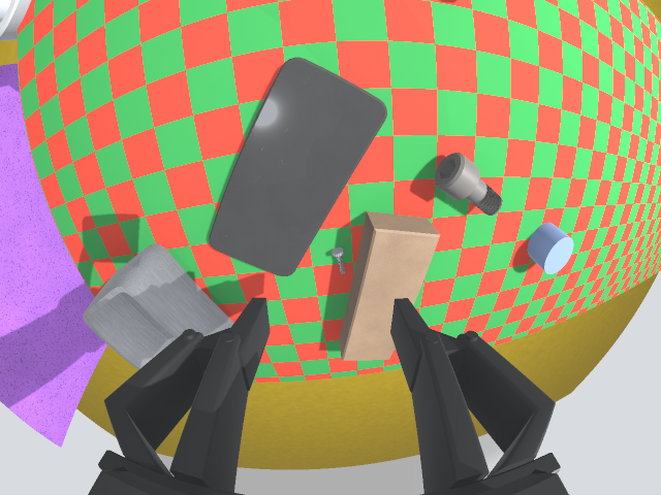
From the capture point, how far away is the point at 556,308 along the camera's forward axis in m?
0.305

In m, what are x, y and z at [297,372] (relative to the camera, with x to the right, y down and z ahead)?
(-0.041, 0.160, 0.314)

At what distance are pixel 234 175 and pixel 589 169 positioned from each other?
13.93 inches

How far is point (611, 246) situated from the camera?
25.3 centimetres

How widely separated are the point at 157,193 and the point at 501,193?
0.291m

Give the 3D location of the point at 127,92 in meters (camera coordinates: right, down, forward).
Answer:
(-0.152, -0.116, 0.136)

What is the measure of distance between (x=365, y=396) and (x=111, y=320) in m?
1.958

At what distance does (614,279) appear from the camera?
0.979 feet

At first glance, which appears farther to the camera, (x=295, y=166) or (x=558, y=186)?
(x=558, y=186)

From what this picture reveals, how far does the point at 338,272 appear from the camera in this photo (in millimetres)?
233

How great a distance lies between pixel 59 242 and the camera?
0.976ft

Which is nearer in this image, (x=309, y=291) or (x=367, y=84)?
(x=367, y=84)

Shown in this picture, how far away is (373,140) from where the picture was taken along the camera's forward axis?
0.575 feet

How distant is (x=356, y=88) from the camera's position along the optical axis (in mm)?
149

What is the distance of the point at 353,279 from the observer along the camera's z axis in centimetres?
23.1

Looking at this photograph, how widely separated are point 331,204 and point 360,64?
0.101 meters

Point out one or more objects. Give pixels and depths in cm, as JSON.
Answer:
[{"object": "cylinder", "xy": [549, 248], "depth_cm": 20.2}, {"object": "bin", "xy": [157, 297], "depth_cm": 17.7}, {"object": "bolt", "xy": [339, 258], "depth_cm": 21.8}, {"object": "phone", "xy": [294, 165], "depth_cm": 17.3}, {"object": "block", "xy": [383, 279], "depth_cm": 20.1}]

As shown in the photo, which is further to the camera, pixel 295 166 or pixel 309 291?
pixel 309 291
